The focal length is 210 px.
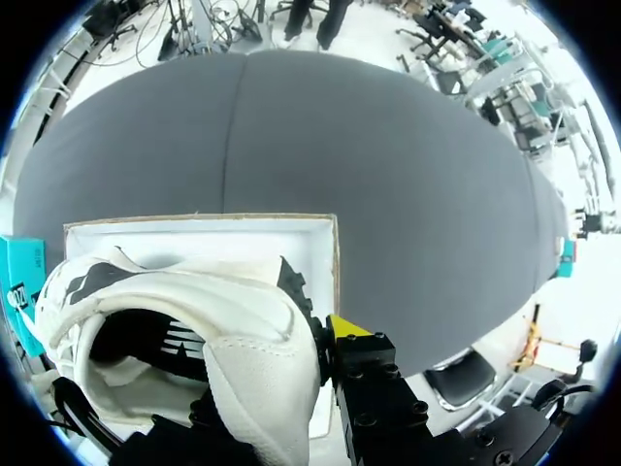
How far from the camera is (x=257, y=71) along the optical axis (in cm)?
27.8

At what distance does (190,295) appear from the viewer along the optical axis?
0.224ft

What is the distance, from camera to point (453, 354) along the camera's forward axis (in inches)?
13.74

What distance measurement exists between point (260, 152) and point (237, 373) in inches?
11.26

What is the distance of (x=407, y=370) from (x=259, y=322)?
401mm

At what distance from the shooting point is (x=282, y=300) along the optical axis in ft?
0.289

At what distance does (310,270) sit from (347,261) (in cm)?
5.9

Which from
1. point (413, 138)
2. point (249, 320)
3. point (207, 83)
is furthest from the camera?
point (413, 138)

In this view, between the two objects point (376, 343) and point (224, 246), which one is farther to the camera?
point (224, 246)

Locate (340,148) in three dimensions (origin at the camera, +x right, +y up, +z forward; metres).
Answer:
(0.045, 0.145, 0.302)

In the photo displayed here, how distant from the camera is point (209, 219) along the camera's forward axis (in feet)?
0.548

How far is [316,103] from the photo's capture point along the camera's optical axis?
0.298 m

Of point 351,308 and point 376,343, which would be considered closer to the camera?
point 376,343

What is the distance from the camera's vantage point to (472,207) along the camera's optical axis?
36.7cm

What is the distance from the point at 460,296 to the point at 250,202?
0.454m

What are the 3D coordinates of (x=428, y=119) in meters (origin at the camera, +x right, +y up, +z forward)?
(0.264, 0.269, 0.351)

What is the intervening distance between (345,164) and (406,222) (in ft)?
0.460

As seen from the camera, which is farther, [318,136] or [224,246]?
[318,136]

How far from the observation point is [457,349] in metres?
0.351

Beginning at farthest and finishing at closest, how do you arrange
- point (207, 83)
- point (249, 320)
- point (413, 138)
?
point (413, 138), point (207, 83), point (249, 320)

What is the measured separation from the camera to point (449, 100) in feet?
1.249

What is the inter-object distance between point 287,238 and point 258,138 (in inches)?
6.26

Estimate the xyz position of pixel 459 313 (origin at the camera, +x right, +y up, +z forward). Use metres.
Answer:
(0.331, -0.167, 0.350)
